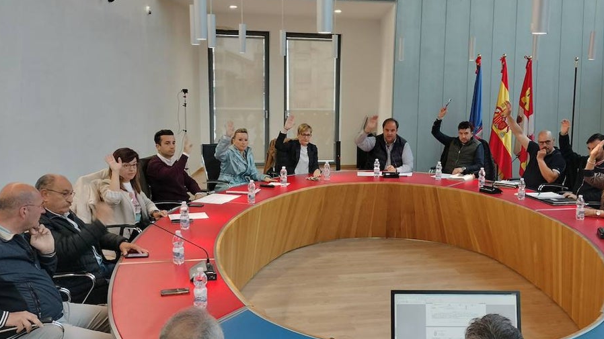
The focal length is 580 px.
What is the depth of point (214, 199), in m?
5.020
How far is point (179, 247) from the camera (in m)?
3.146
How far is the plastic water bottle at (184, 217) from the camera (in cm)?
399.0
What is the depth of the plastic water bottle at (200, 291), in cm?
256.6
